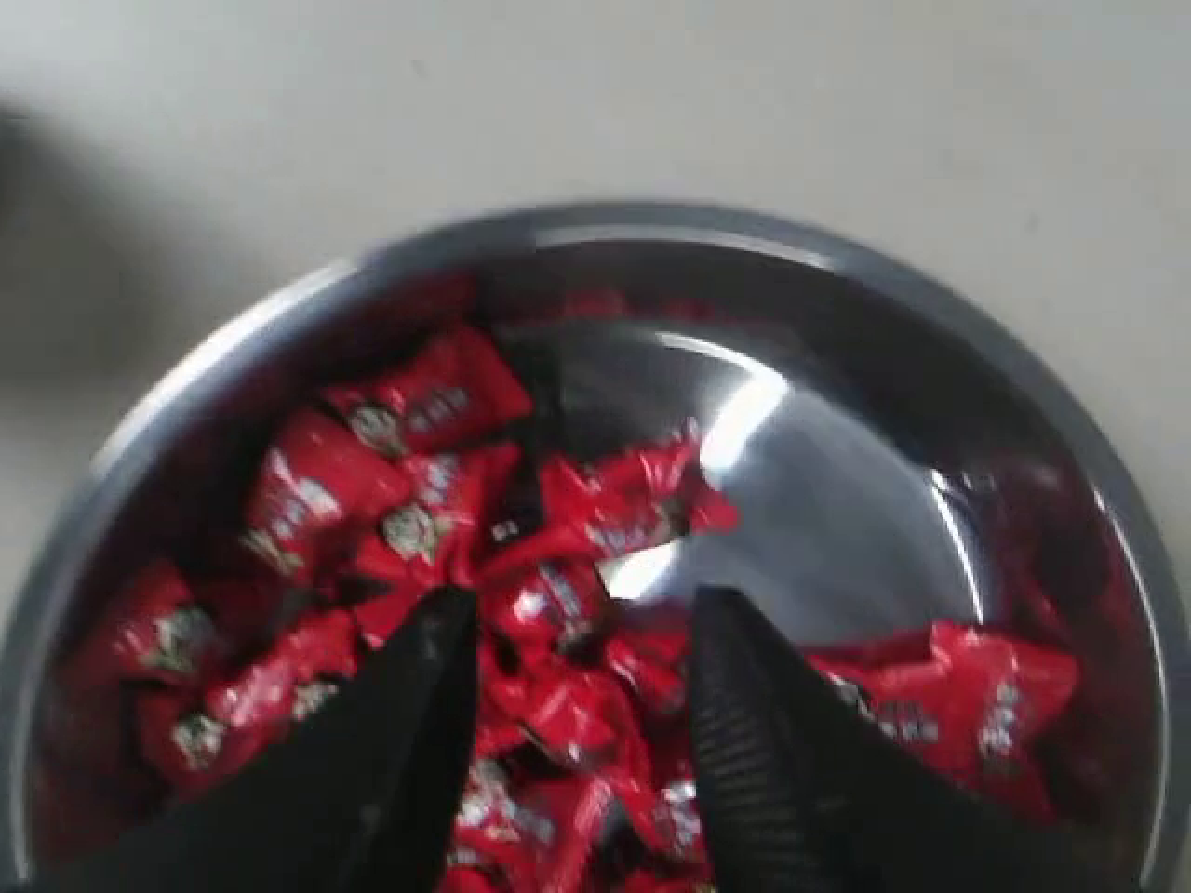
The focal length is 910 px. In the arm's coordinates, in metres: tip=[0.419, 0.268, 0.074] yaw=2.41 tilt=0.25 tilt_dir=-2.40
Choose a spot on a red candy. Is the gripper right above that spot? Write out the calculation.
Red candy: pixel (456, 391)
Where the gripper would land: (575, 520)
Offset right in the picture ≈ -0.025 m
Offset up in the picture ≈ 0.026 m
Picture right, in the arm's axes = (cos(yaw), sin(yaw)) = (cos(2.41), sin(2.41)) = (-0.744, 0.668)
Picture up, in the arm's axes = (-sin(yaw), cos(yaw)) = (-0.668, -0.744)
Move = offset right × picture right + offset up × picture up = -0.025 × (-0.744, 0.668) + 0.026 × (-0.668, -0.744) = (0.001, -0.036) m
Goal = tip + move = (0.419, 0.268) + (0.001, -0.036) = (0.420, 0.232) m
Distance to move = √(0.001² + (-0.036)²) = 0.036 m
Lined up (within 0.02 m)? 0.036 ≥ 0.02, so no
